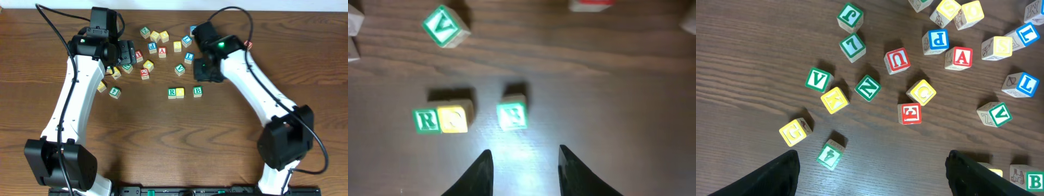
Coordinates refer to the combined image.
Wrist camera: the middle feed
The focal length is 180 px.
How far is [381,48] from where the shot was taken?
8.26 inches

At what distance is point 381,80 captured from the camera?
8.68 inches

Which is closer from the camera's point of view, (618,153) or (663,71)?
(663,71)

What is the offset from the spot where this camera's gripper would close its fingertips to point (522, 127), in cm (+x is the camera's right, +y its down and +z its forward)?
(0.3, -0.2, 9.6)

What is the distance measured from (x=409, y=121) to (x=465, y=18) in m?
0.153

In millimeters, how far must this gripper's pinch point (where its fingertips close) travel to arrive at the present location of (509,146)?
143

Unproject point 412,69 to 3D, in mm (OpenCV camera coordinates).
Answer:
(-132, -33, 214)

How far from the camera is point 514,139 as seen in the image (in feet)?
0.755

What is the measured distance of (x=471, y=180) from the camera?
0.063 metres

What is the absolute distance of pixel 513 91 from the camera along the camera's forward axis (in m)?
0.214

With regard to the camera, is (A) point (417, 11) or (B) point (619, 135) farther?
(B) point (619, 135)

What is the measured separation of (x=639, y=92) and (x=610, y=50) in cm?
6.3

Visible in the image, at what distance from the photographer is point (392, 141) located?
243mm

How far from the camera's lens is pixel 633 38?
191mm

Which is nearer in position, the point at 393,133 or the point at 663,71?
the point at 663,71

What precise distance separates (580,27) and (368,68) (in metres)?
0.260

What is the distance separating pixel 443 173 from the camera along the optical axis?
0.824 ft

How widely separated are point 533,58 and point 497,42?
4.5 cm

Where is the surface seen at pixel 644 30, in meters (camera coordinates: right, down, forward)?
(0.134, -0.072, 0.188)

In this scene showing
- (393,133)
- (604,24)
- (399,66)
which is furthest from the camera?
(393,133)

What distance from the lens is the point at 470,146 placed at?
237 millimetres

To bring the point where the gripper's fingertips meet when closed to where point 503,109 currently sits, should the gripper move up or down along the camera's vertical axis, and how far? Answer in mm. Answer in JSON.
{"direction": "up", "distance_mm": 22}

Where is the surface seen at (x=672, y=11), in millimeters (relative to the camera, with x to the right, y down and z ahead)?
(159, -89, 182)

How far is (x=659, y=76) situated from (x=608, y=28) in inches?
3.22

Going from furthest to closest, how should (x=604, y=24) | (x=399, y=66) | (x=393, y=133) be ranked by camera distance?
(x=393, y=133) → (x=399, y=66) → (x=604, y=24)

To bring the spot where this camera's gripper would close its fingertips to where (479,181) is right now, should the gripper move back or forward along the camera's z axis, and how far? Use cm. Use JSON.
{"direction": "back", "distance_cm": 2.9}
